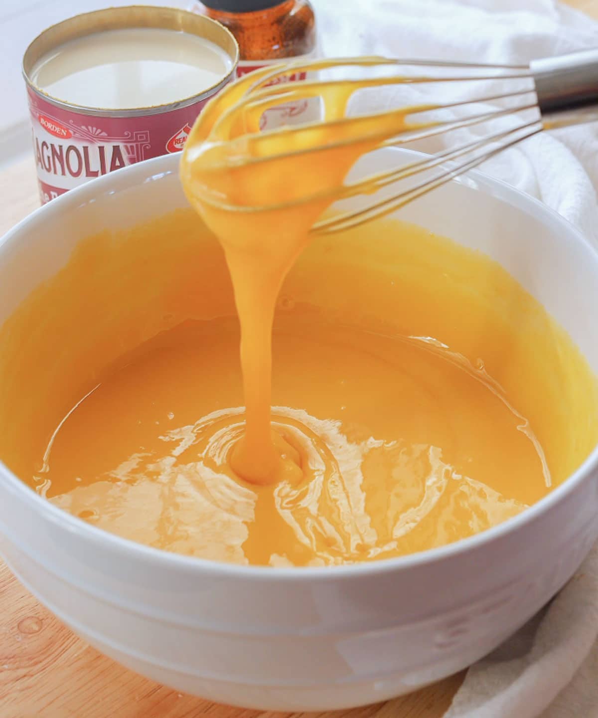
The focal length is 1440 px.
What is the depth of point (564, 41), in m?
0.60
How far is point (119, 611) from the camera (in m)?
0.36
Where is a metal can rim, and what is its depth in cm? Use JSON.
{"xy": [120, 22], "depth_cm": 51.6}
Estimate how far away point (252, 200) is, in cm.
40.8
